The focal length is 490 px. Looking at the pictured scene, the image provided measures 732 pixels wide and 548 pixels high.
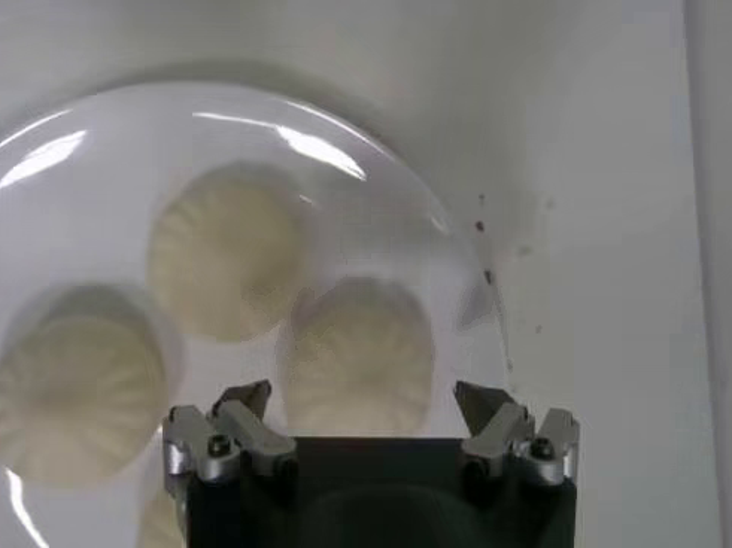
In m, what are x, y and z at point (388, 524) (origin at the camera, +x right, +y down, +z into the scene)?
(0.006, 0.064, 0.124)

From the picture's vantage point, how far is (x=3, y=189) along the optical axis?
0.743ft

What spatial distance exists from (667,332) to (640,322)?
0.79 inches

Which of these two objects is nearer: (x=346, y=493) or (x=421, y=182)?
(x=346, y=493)

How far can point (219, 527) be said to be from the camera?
0.123 m

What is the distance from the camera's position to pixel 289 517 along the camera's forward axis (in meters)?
0.127

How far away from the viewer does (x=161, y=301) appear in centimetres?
24.7

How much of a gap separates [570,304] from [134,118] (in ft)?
0.859

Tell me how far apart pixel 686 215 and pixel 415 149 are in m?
0.179

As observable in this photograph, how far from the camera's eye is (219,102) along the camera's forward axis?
9.87 inches

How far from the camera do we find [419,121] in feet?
0.918

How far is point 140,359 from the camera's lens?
0.799ft

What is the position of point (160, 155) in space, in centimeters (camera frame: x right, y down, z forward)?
(-10.5, -6.0, 24.3)

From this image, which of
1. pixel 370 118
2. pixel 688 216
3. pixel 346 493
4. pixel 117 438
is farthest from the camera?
pixel 688 216

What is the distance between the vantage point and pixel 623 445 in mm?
300

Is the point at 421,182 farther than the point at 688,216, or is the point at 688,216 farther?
the point at 688,216

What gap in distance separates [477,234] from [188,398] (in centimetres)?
18.2

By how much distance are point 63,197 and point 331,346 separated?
0.511 ft

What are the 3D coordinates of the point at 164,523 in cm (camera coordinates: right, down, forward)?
(-10.3, 12.7, 24.1)

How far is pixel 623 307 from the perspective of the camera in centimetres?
30.3

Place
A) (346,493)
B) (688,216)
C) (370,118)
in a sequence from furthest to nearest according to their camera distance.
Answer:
(688,216)
(370,118)
(346,493)

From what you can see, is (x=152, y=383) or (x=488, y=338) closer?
(x=152, y=383)

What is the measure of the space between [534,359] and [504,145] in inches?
4.97
